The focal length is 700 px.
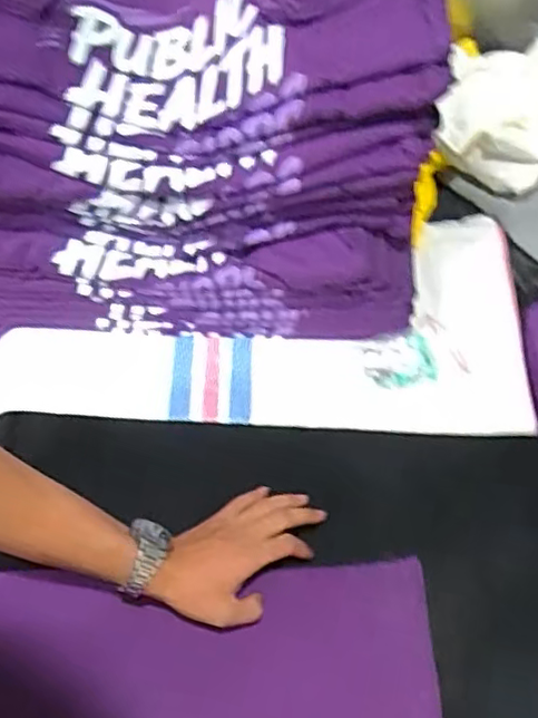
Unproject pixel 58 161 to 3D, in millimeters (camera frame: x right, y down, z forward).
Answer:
(-192, -178, 655)

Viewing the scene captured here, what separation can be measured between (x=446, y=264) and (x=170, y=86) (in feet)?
1.388

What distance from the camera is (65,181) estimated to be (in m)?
0.671

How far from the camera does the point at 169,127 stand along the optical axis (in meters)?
0.668

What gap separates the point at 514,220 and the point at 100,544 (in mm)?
658

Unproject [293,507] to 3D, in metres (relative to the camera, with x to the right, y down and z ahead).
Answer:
(0.024, 0.145, 0.665)

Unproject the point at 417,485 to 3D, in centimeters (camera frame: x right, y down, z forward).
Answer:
(16.3, 14.0, 75.8)

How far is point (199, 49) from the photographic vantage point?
711 millimetres

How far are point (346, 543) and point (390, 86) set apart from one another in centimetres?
44.7

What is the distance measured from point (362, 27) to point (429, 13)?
0.184ft

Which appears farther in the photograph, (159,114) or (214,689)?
(159,114)

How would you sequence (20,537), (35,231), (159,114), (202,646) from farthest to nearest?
(35,231)
(159,114)
(202,646)
(20,537)

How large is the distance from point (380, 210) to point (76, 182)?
298mm

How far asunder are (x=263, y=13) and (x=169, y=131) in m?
0.132

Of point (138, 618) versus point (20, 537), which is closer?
point (20, 537)

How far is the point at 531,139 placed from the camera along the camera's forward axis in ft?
2.775

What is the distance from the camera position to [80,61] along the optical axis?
0.645 metres

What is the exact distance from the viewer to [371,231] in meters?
0.754

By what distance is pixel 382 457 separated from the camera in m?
0.770

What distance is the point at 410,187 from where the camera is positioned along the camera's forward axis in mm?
697

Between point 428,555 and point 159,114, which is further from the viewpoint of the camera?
point 428,555

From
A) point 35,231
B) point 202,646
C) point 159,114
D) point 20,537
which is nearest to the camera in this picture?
point 20,537

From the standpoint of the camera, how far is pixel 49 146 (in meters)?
0.646
